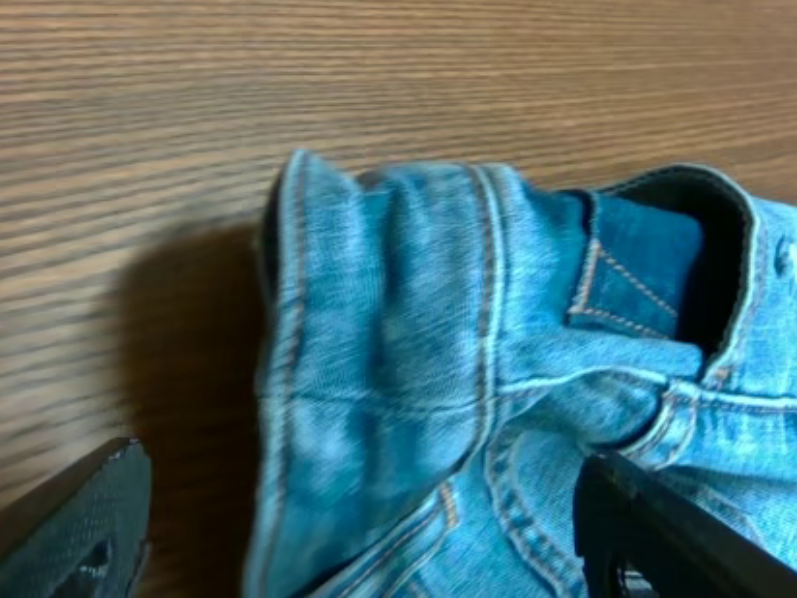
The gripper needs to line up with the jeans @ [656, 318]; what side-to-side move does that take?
3 in right

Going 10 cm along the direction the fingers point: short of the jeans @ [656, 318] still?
no

